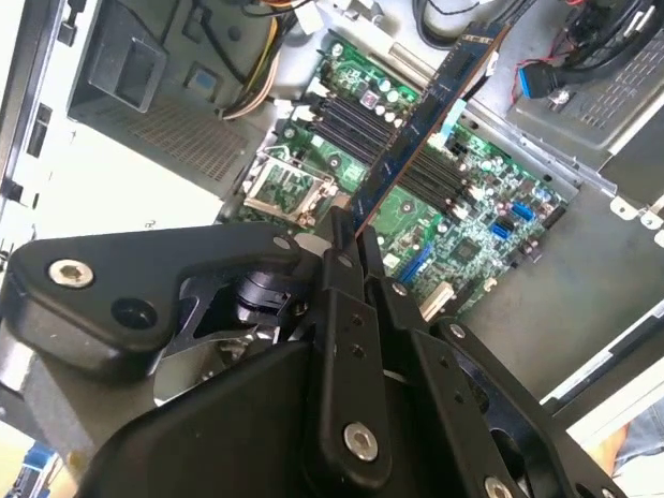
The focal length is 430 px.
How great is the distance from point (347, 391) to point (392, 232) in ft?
1.045

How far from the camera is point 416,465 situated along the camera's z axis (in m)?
0.072

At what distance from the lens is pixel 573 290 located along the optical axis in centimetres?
32.4

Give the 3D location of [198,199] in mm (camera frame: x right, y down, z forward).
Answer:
(-68, -26, 217)

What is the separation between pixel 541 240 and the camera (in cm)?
38.0

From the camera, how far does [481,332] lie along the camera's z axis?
398 millimetres

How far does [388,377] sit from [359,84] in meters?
0.278

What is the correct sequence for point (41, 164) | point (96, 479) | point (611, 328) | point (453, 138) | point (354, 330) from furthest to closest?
point (453, 138) > point (611, 328) > point (41, 164) > point (354, 330) > point (96, 479)

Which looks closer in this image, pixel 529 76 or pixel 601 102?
pixel 601 102

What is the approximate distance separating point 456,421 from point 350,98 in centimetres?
29.1

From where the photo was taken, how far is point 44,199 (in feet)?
0.695

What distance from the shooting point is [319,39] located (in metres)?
0.318

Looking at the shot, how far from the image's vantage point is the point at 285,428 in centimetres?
6.8

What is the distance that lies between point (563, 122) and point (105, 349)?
28.8cm

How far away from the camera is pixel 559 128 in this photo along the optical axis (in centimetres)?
26.8

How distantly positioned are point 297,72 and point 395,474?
1.036ft

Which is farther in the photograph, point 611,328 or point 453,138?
point 453,138

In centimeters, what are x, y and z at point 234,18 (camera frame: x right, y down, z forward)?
(-7.2, -17.1, 31.2)

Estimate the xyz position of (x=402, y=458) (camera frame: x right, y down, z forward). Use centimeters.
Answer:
(1.2, 3.5, 7.1)

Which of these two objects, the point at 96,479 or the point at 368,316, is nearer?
the point at 96,479

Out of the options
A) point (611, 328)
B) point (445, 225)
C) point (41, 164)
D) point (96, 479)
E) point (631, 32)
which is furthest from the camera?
point (445, 225)

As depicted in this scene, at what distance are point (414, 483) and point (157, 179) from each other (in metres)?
0.191

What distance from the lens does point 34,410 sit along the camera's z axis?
67mm
